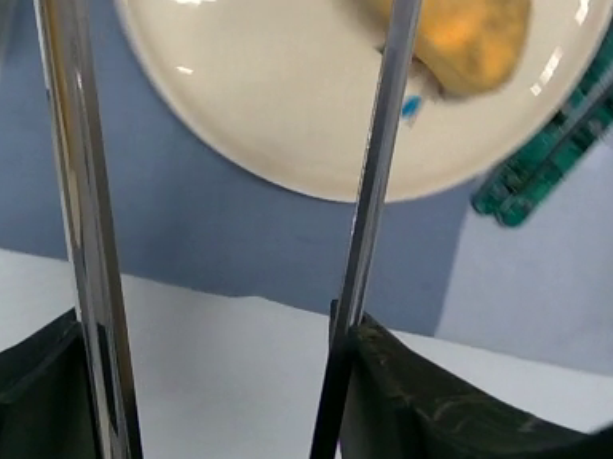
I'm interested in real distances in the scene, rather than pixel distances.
- How much distance lies between pixel x=554, y=42 and pixel x=182, y=110, point to point? Don't use digits.
- Sixteen centimetres
- What depth would a depth sensor at the camera report for pixel x=21, y=368? Don't use digits.
- Nine centimetres
- How far would I have to move to get from pixel x=230, y=329 to pixel x=423, y=104 in a straight line? Don't use digits.
- Thirteen centimetres
- Let me know the depth of pixel x=147, y=257. Don't use digits.
- Twenty-five centimetres
- i need the depth for pixel x=268, y=378
Don't use digits.
- Twenty-nine centimetres
- How far off is pixel x=182, y=110 from whoever took this picture? Don't use digits.
- Twenty-three centimetres
- Depth reading at pixel x=230, y=329? Don't use digits.
- Twenty-seven centimetres
- Find the real distance, not the image one, between pixel x=147, y=257 and pixel x=21, y=368. Don't use digits.
- Sixteen centimetres
